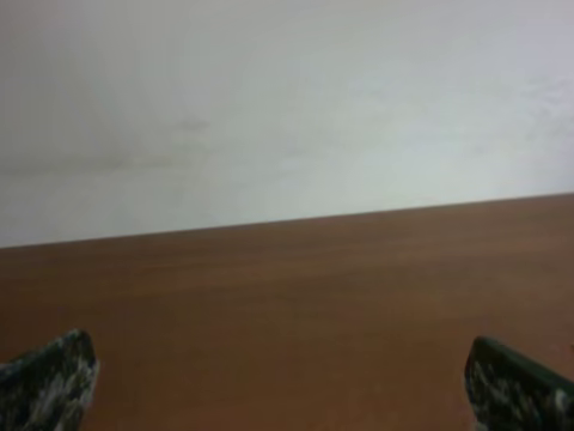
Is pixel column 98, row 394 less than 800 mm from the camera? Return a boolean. true
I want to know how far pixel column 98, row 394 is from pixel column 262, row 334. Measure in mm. 169
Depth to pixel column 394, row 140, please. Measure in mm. 601
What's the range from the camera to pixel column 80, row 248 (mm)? 584
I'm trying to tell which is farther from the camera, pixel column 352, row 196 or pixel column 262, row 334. pixel column 352, row 196
